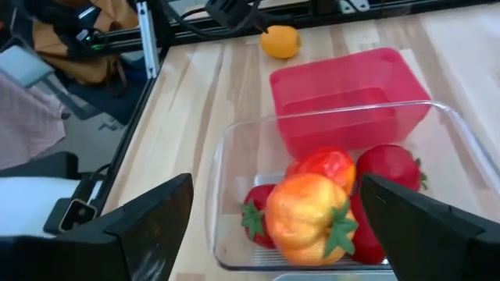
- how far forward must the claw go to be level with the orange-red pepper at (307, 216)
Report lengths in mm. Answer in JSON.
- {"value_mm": 65}
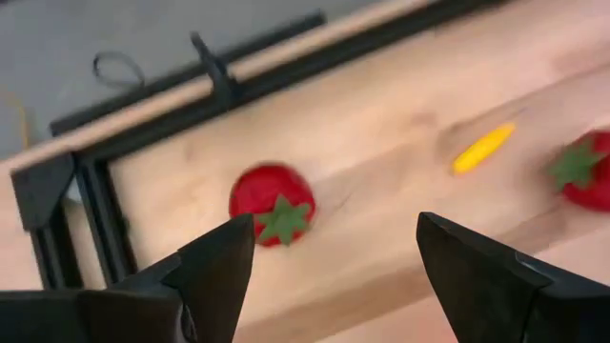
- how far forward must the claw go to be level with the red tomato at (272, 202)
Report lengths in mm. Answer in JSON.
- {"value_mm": 108}
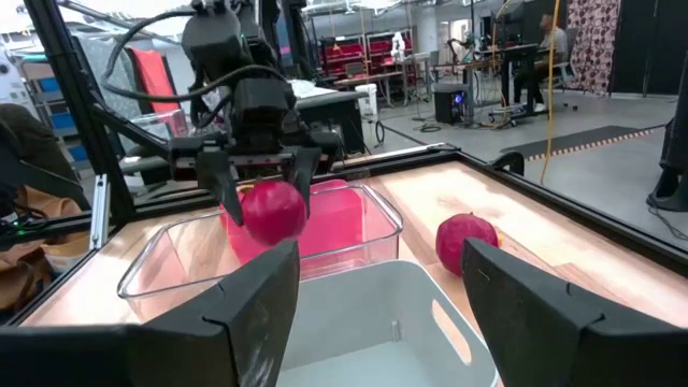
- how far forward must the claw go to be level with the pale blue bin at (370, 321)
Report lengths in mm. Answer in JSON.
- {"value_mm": 149}
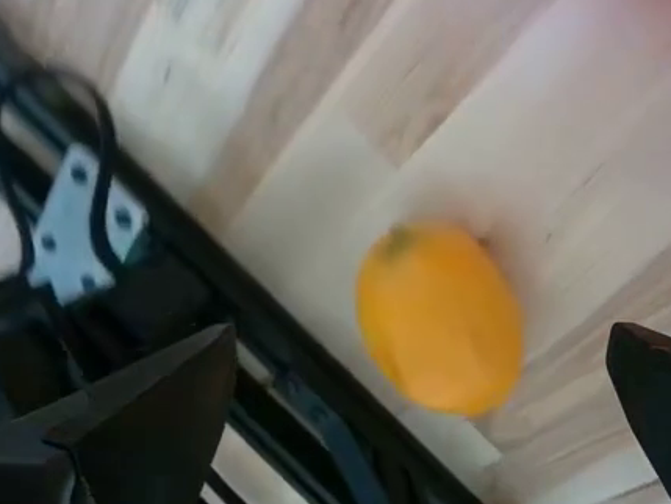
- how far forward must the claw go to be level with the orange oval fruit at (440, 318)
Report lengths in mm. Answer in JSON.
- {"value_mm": 63}
